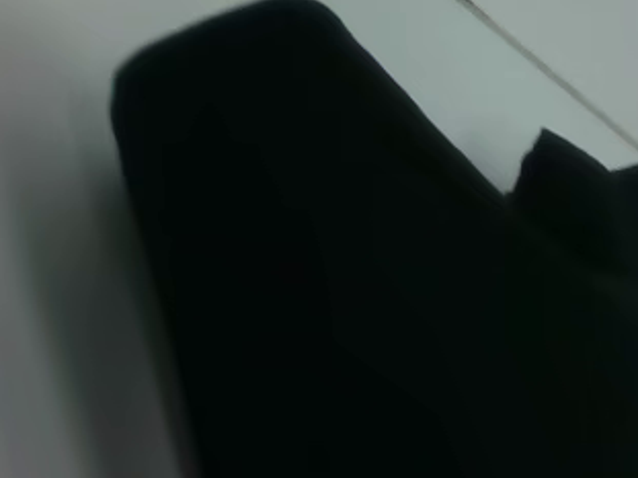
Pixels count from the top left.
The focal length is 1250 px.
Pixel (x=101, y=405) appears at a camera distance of 0.201 metres.
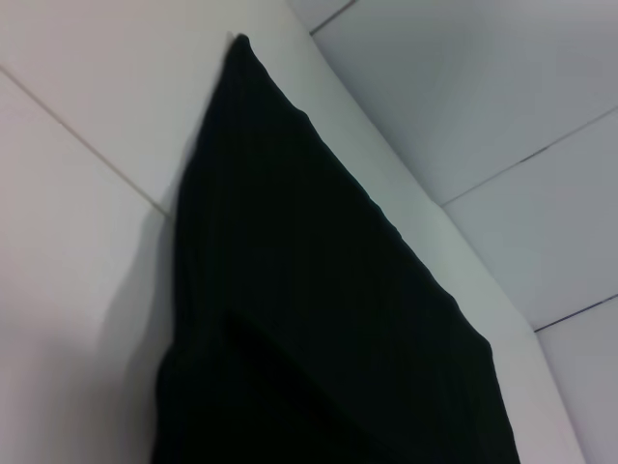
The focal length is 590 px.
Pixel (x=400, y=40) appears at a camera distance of 0.838 metres.
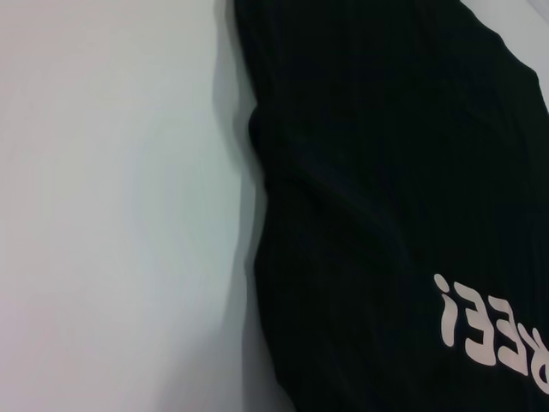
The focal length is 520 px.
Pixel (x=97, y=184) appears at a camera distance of 0.207 metres.
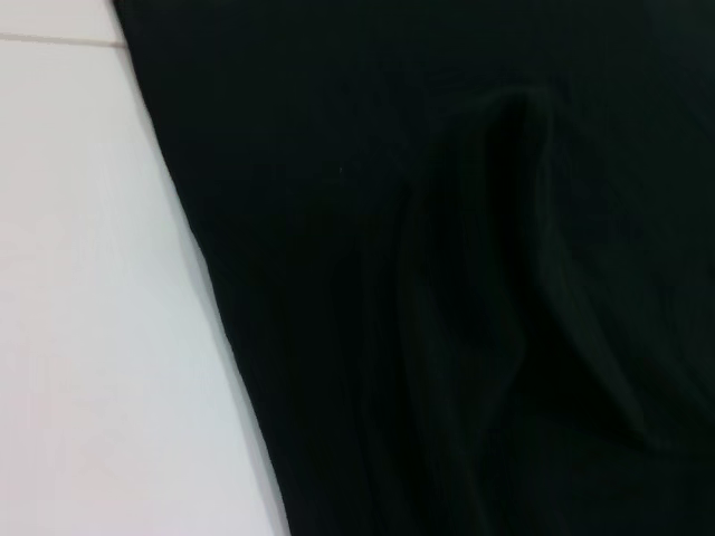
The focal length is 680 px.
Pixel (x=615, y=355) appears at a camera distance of 0.295 metres.
